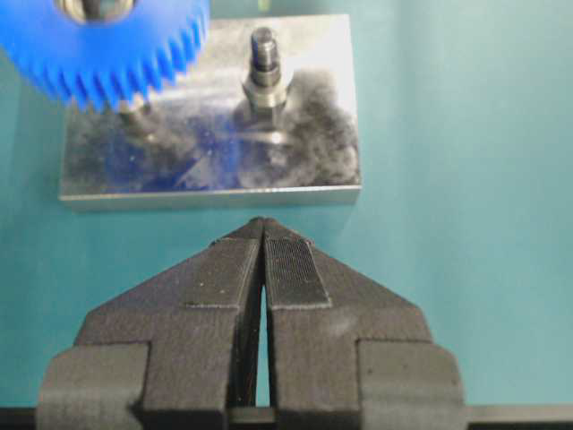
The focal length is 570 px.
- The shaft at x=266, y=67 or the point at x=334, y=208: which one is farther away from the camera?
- The point at x=334, y=208
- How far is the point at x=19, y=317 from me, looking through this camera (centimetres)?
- 28.3cm
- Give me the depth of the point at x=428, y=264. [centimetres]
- 28.5cm
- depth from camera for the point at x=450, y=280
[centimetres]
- 28.2cm
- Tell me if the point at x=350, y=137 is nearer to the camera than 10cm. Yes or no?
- No
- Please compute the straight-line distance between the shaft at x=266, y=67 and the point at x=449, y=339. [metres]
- 0.154m
